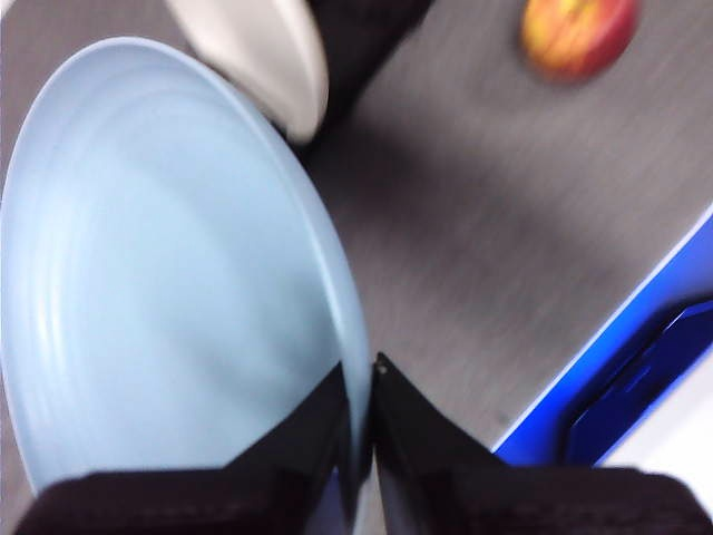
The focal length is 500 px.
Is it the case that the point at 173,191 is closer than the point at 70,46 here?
Yes

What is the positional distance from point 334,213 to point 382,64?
130mm

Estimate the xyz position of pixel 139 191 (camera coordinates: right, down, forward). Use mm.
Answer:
(-89, -30, 201)

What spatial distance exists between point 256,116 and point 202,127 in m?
0.06

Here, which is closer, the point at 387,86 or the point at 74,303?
the point at 74,303

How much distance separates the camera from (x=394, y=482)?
0.301 feet

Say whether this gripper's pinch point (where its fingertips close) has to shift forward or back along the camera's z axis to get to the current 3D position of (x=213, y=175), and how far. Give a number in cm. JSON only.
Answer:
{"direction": "forward", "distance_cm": 4.0}

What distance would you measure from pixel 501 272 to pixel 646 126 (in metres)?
0.14

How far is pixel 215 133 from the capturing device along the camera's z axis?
0.16 meters

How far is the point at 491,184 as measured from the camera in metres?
0.37

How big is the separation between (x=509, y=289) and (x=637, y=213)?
0.10 m

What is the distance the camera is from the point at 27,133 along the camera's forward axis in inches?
7.99

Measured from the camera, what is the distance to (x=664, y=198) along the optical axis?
329 millimetres

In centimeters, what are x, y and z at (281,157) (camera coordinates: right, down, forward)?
(-1.9, -2.5, 11.2)

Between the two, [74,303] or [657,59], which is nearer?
[74,303]

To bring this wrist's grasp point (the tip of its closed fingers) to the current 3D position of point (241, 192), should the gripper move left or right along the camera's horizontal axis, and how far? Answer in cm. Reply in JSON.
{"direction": "left", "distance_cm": 4.0}

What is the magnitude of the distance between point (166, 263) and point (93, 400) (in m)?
0.07

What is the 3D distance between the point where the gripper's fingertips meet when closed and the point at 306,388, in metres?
0.04

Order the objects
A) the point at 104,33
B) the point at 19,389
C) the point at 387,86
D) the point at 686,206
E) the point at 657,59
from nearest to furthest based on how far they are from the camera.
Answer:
the point at 19,389 < the point at 686,206 < the point at 657,59 < the point at 387,86 < the point at 104,33

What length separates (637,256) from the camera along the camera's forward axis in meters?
0.33

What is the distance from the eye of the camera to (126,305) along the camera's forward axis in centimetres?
21.5

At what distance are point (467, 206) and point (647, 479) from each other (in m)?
0.33

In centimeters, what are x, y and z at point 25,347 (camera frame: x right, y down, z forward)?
(-15.1, 3.5, 22.6)

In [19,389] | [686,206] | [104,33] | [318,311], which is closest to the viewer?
[318,311]

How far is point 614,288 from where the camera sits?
33.1cm

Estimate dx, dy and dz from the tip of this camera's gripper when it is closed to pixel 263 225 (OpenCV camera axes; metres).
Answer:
(-0.033, -0.041, 0.030)

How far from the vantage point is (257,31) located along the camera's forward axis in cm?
40.0
